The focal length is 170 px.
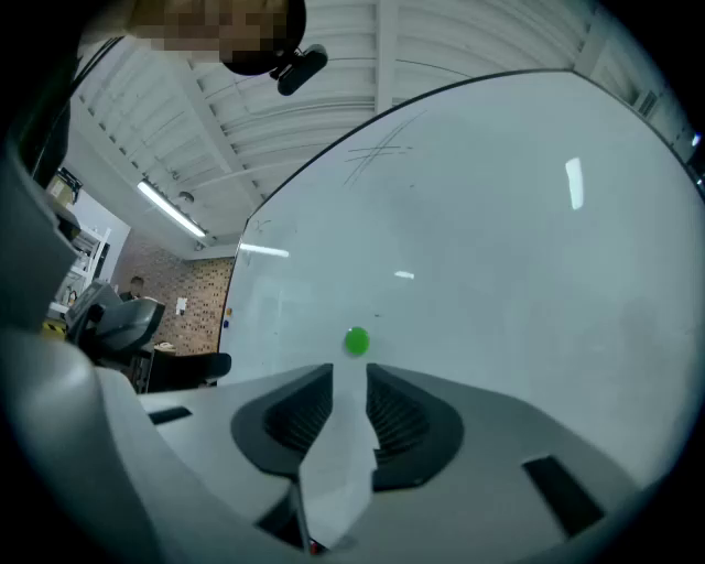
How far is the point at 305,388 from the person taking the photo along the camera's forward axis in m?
0.08

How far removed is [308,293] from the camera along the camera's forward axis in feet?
0.86

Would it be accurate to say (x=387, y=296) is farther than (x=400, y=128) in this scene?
No

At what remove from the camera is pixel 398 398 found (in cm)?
7.2

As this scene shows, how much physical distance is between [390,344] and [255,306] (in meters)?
0.34

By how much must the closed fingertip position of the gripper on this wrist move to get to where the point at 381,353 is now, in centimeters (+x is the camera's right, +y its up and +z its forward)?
(3.8, -2.5, 6.3)

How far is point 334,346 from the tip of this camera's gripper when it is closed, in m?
0.11

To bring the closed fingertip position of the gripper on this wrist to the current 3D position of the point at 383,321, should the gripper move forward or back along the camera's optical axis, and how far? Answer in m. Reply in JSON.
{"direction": "forward", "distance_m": 0.073}

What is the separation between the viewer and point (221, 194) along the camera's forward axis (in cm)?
184.6

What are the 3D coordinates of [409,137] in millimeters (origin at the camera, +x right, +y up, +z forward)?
(102, 260, 237)

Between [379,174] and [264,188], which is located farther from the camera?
[264,188]

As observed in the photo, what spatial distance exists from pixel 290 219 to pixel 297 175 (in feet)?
0.66

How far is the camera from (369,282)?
0.669 feet

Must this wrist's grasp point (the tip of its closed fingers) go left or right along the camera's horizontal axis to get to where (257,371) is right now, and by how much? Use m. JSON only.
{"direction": "left", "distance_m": 0.194}

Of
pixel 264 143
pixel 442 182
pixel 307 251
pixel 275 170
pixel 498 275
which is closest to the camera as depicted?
pixel 498 275

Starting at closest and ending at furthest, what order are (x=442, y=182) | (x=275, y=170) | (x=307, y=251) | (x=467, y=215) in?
(x=467, y=215)
(x=442, y=182)
(x=307, y=251)
(x=275, y=170)

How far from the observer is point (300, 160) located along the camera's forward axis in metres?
1.38

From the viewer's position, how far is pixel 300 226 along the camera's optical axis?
0.34 meters

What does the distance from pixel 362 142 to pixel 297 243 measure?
0.28 m

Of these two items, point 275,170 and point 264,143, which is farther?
point 275,170

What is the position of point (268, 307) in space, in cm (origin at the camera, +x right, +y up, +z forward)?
(-18.0, -5.8, 33.0)

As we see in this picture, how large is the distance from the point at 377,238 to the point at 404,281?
7.3 cm

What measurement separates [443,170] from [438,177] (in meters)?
0.02

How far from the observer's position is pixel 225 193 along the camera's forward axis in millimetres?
1837

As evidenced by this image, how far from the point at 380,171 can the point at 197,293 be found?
3688 mm

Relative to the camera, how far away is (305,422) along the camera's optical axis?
7.2 centimetres

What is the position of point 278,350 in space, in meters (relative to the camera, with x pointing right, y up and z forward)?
(-0.134, -0.126, 0.273)
